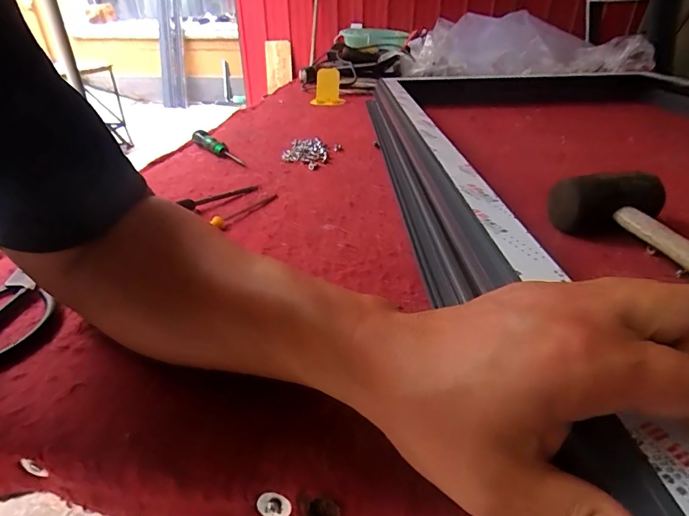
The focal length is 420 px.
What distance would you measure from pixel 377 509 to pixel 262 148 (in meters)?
0.624

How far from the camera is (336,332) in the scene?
21.1 cm

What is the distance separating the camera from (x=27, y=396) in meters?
0.264

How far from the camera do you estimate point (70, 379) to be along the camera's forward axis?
0.275 meters

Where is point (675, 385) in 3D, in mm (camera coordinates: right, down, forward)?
(119, 46, 149)

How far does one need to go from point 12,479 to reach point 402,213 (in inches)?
16.28

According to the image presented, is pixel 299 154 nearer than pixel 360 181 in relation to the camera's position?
No

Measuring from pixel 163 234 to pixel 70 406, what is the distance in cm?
12.1

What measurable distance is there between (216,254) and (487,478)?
0.204 metres

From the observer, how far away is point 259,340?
23.0 centimetres

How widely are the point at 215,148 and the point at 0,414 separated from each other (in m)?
0.527

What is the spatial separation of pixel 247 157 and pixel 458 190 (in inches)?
15.92

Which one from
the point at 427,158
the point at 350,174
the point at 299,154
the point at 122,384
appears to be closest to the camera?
the point at 122,384

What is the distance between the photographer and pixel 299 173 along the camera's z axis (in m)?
0.620

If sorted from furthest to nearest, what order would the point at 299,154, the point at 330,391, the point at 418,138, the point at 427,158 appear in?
the point at 299,154, the point at 418,138, the point at 427,158, the point at 330,391

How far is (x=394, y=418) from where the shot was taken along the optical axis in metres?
0.182

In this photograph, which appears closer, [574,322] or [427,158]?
[574,322]

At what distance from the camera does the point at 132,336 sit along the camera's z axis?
0.280 meters

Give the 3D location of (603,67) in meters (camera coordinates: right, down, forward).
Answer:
(0.643, -0.473, 1.031)

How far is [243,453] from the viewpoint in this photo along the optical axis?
23.2cm

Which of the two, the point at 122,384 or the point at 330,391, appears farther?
the point at 122,384

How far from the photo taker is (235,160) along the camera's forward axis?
0.673 m

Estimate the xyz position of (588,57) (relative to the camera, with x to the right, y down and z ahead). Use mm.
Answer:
(618, -508, 1051)
